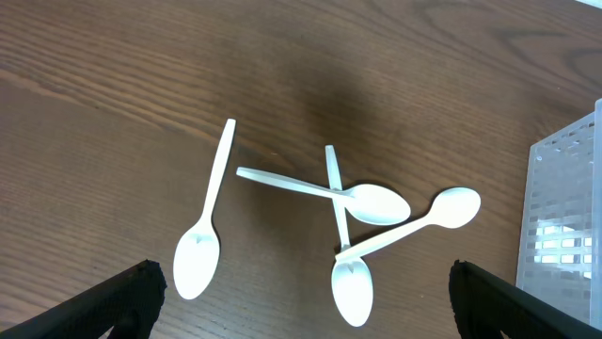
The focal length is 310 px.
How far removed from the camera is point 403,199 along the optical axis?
0.308 m

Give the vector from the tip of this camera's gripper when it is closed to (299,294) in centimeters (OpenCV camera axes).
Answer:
(-0.2, 7.7, 17.6)

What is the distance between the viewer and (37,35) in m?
0.314

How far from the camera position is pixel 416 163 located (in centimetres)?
32.1

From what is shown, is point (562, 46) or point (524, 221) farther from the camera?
point (562, 46)

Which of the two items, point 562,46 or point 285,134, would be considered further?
point 562,46

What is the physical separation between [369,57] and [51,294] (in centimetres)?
38.1

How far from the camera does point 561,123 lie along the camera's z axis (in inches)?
14.03

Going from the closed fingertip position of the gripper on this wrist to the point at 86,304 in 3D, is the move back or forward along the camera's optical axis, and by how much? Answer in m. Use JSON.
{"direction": "back", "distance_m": 0.031}

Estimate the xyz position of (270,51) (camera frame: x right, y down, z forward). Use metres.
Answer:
(-0.037, -0.132, 0.340)

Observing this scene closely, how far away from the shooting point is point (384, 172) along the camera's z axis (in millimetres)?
314

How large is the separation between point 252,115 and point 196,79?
7.2 cm

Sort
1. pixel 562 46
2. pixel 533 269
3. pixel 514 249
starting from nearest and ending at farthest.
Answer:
pixel 533 269
pixel 514 249
pixel 562 46

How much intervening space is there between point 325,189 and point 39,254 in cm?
25.5

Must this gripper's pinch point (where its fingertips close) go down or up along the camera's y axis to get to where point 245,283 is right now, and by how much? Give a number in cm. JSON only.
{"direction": "down", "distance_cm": 6.7}

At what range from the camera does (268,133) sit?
0.312 m

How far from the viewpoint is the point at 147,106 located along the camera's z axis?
1.002ft

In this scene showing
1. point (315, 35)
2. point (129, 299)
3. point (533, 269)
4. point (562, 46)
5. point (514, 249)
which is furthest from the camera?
point (562, 46)

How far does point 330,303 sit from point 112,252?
7.74 inches

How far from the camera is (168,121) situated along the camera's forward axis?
0.995 feet

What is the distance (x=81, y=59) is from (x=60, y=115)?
6.4cm

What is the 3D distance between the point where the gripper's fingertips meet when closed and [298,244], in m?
0.192

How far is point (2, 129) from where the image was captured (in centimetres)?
28.3

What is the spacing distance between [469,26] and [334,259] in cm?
33.5

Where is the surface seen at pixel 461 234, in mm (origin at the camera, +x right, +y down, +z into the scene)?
(158, 65, 304)

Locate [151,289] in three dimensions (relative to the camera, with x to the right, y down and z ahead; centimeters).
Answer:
(-4.4, 3.5, 8.9)
